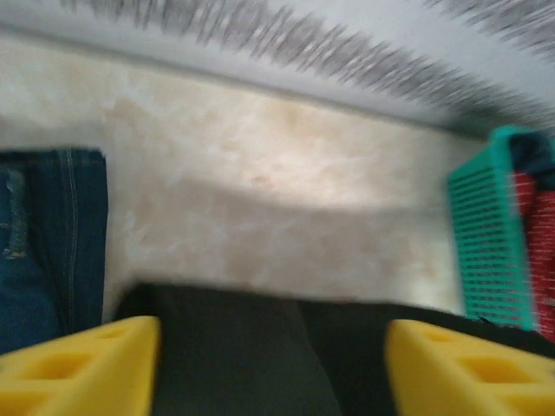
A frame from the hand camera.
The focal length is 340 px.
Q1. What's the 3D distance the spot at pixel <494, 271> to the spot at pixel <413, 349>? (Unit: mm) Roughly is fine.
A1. Best guess: 445 millimeters.

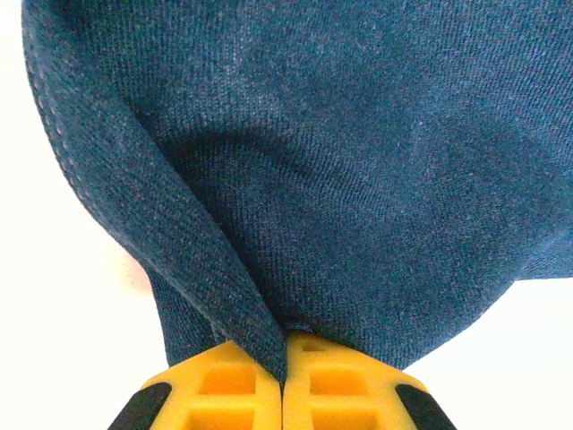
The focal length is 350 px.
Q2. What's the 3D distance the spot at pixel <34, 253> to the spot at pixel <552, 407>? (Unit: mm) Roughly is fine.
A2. Best guess: 202 millimeters.

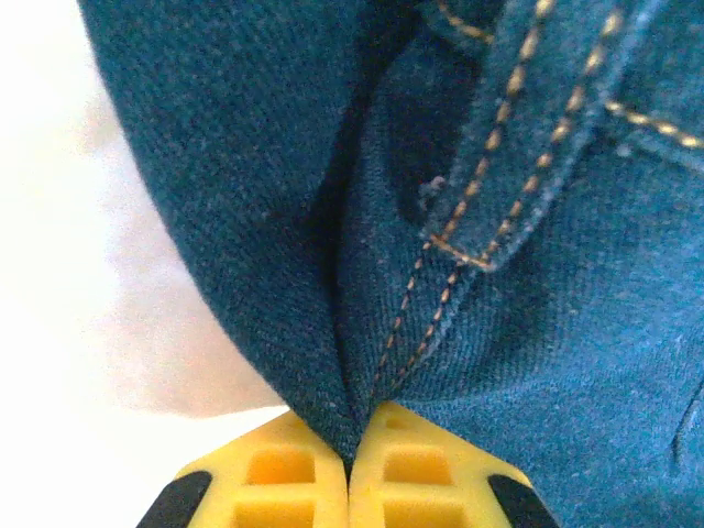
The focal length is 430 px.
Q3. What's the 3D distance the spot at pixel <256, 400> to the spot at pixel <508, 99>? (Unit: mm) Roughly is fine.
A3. Best guess: 80 millimeters.

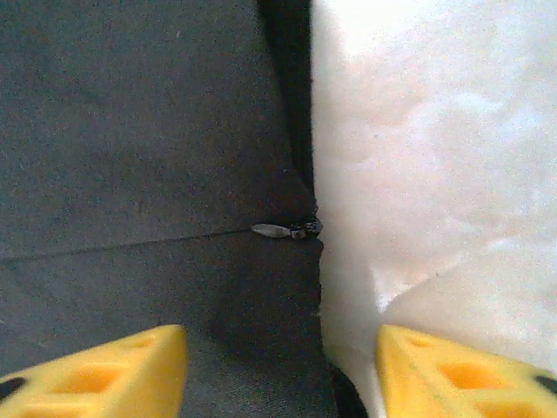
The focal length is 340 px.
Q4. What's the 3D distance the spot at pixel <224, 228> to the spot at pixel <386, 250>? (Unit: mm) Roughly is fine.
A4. Best guess: 47 millimeters.

